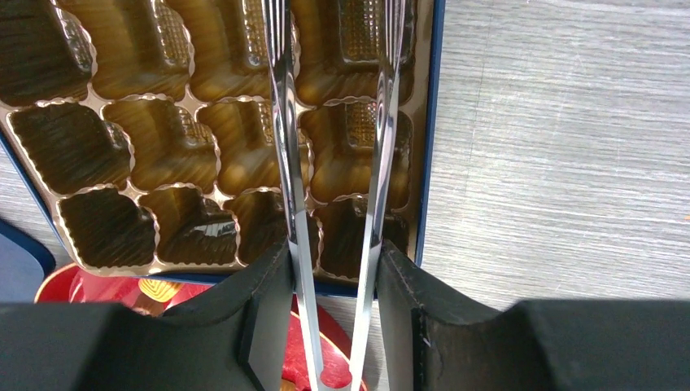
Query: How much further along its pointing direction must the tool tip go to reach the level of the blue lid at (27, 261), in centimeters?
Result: Approx. 6.8 cm.
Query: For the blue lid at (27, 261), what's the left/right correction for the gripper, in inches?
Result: 10.3 in left.
